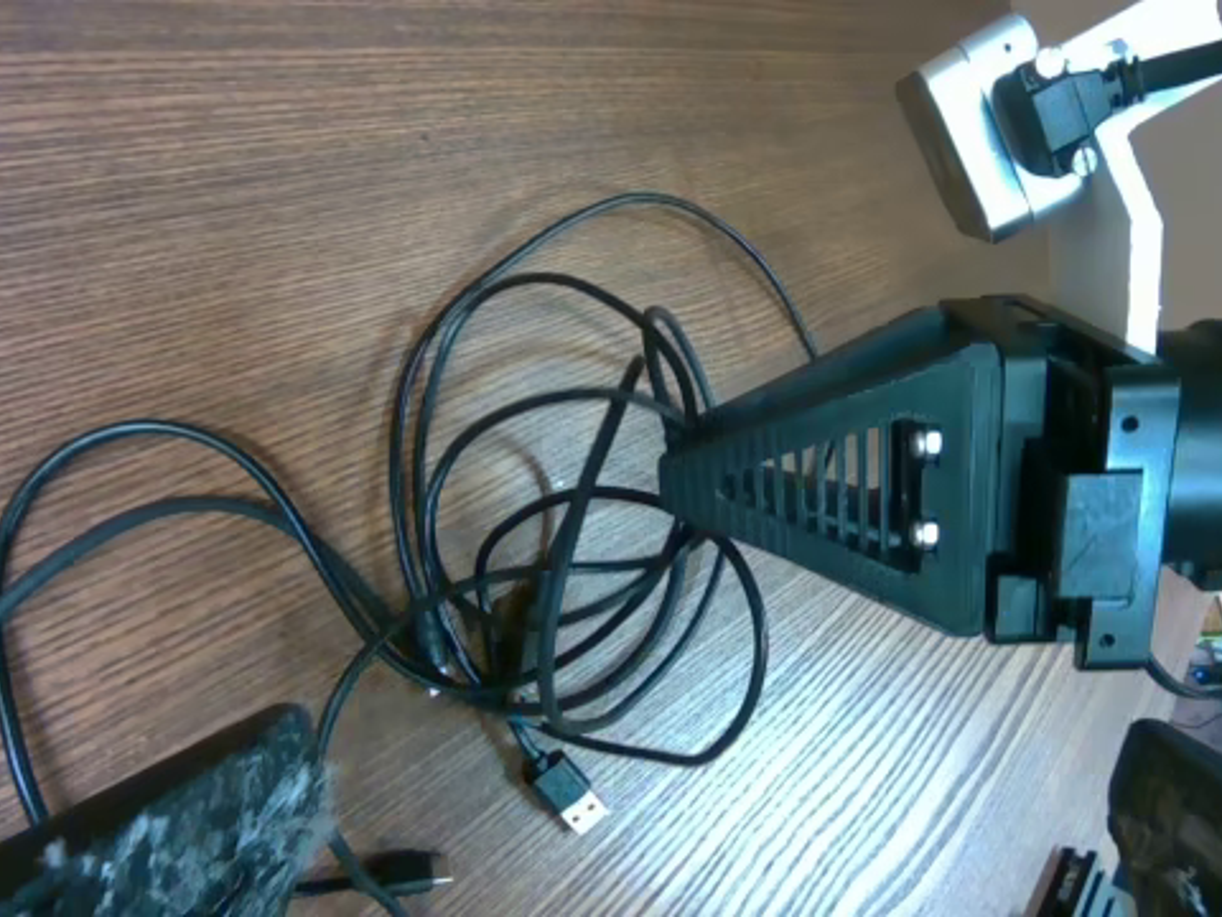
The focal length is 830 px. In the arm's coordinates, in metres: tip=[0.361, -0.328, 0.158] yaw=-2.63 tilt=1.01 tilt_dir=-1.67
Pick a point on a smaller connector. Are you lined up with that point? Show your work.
Smaller connector: at (558, 780)
Going straight down, the gripper lands at: (285, 731)
Gap right in the picture ≈ 0.083 m
Gap up in the picture ≈ -0.013 m
Picture right, in the arm's axes = (cos(yaw), sin(yaw)) = (cos(-2.63), sin(-2.63)) = (-0.872, -0.490)
Picture up, in the arm's axes = (-sin(yaw), cos(yaw)) = (0.490, -0.872)
Move = gap right * picture right + gap up * picture up = 0.083 * (-0.872, -0.490) + (-0.013) * (0.490, -0.872) = (-0.079, -0.029) m
New position = tip + move = (0.361, -0.328) + (-0.079, -0.029) = (0.282, -0.357) m
Distance to move = sqrt((-0.079)^2 + (-0.029)^2) = 0.084 m
Lined up (within 0.02 m)? 0.084 >= 0.02, so no
